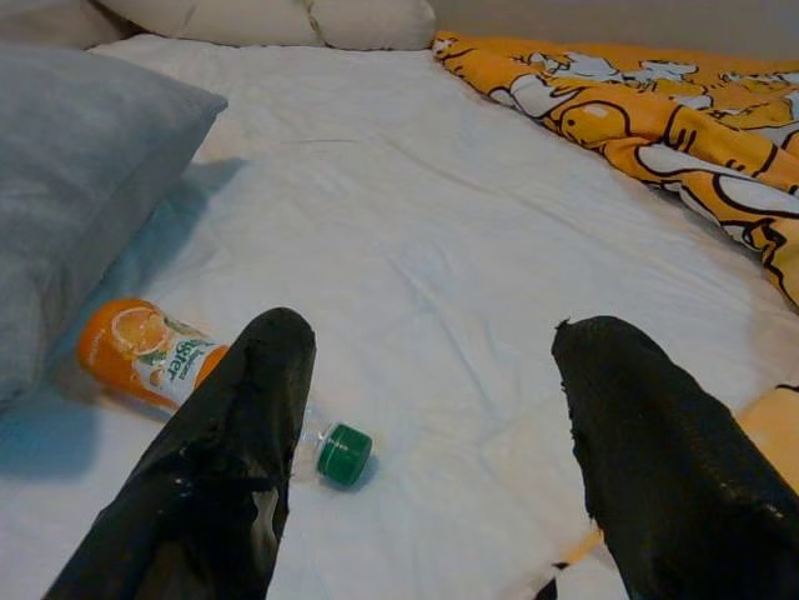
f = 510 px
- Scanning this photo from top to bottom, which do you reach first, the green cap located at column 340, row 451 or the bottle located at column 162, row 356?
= the bottle
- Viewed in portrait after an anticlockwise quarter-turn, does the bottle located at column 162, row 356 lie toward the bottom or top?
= bottom
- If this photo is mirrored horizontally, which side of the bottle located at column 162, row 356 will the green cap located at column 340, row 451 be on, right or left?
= left
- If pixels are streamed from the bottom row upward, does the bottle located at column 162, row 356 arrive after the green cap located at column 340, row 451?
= yes
